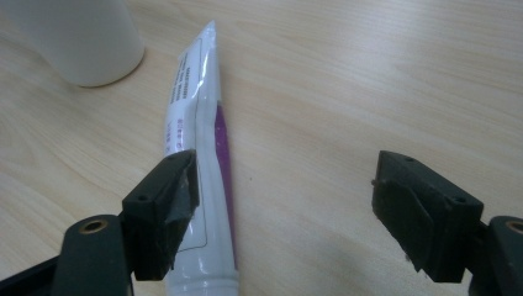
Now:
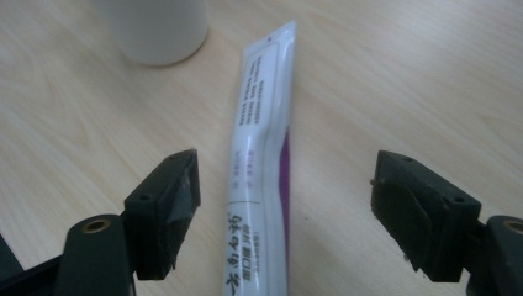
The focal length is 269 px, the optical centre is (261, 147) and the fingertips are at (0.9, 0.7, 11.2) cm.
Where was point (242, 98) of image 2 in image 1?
[173, 85]
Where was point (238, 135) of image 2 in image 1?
[169, 112]
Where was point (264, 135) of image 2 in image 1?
[193, 107]
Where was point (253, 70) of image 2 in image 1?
[182, 64]
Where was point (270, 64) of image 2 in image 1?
[195, 54]
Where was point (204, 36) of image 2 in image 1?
[141, 55]
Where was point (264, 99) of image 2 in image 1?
[191, 79]
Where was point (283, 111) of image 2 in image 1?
[210, 85]
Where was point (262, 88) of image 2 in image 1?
[188, 72]
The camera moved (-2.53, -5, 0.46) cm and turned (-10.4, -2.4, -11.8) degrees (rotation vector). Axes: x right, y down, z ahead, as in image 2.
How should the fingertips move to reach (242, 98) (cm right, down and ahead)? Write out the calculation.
In image 1: (173, 85)
Lens distortion: small
Without the rotation = (173, 85) rotated by (10.4, 2.4, 11.8) degrees = (200, 15)
Shift in y = 15 - 98 = -83 px
Pixels from centre = 15 - 147 = -132 px
Depth = (focal length × move down - pixels from centre × move ahead) / shift = (269 × (-5) - (-132) × 0.46) / (-83) = (-1345 - (-60.72)) / (-83) = -1284.28 / (-83) = 15.5 cm
Right of the camera = (x - centre x) × depth / focal length = (242 - 261) × 15.5 / 269 = -1.1 cm
Down from the camera = (y - centre y) × depth / focal length = (98 - 147) × 15.5 / 269 = -2.8 cm
Offset = (right, down, depth) - fingertips = (-1.1, -2.8, 15.5) - (0.9, 0.7, 11.2) = (-2.0, -3.5, 4.3) cm
Between the fingers? no
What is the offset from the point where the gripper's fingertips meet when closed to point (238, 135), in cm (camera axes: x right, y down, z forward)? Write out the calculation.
In image 1: (169, 112)
Lens distortion: small
Without the rotation = (169, 112) rotated by (10.4, 2.4, 11.8) degrees = (192, 44)
Shift in y = 44 - 135 = -91 px
Pixels from centre = 44 - 147 = -103 px
Depth = (focal length × move down - pixels from centre × move ahead) / shift = (269 × (-5) - (-103) × 0.46) / (-91) = (-1345 - (-47.38)) / (-91) = -1297.62 / (-91) = 14.3 cm
Right of the camera = (x - centre x) × depth / focal length = (238 - 261) × 14.3 / 269 = -1.2 cm
Down from the camera = (y - centre y) × depth / focal length = (135 - 147) × 14.3 / 269 = -0.6 cm
Offset = (right, down, depth) - fingertips = (-1.2, -0.6, 14.3) - (0.9, 0.7, 11.2) = (-2.1, -1.3, 3.1) cm
Between the fingers? no
